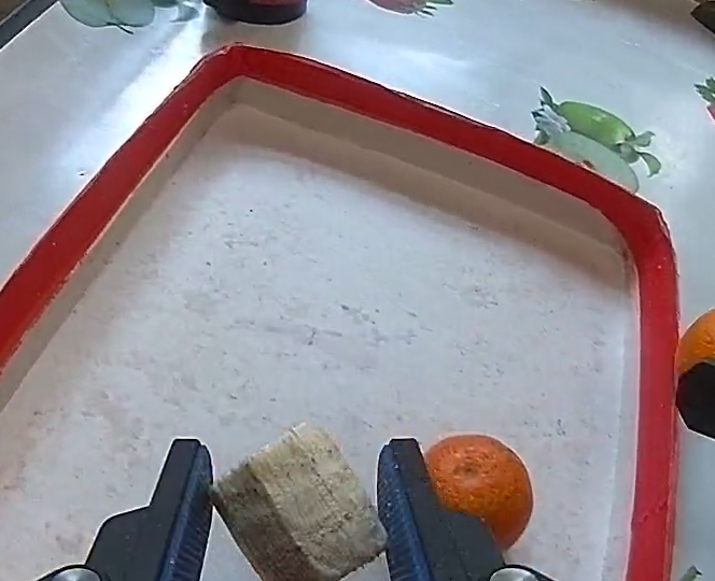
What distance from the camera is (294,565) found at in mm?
101

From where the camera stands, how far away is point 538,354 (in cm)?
23.8

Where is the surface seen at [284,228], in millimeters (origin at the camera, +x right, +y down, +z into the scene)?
(-27, -23, 246)

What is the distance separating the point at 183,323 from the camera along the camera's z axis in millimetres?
212

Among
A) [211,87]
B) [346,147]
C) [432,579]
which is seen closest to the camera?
[432,579]

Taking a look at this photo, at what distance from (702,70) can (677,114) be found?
10.7cm

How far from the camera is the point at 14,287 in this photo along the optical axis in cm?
17.3

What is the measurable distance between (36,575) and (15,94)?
194 mm

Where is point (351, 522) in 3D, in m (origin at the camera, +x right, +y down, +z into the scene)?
(-0.001, 0.038, 0.104)

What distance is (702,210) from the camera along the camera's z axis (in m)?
0.33

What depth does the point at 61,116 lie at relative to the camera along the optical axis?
0.835 feet

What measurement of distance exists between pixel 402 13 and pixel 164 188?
0.21 meters

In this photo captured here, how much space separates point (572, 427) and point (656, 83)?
0.30m

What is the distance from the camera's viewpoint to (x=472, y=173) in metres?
0.28

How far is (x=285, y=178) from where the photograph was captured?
264 millimetres

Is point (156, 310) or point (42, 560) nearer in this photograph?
point (42, 560)

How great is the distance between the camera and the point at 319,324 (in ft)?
0.73

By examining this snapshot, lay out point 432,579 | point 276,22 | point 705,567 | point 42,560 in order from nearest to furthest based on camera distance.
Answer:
point 432,579
point 42,560
point 705,567
point 276,22

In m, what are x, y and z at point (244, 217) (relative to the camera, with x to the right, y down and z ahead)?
(-0.042, -0.027, 0.245)

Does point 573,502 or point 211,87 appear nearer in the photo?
point 573,502

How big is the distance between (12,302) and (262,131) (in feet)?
0.46

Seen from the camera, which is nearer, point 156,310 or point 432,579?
point 432,579

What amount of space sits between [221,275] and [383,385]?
6.8 centimetres
